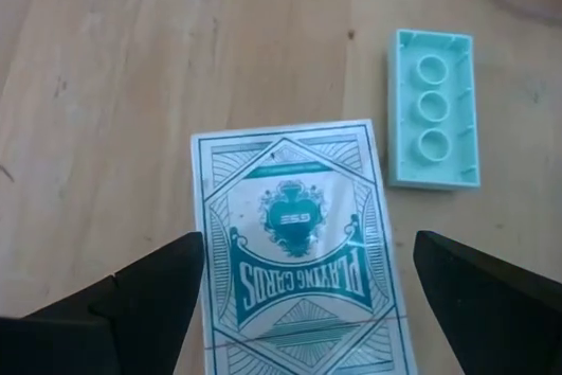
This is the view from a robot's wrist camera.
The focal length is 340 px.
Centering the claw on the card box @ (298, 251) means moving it 3 millimeters left and 3 millimeters down.
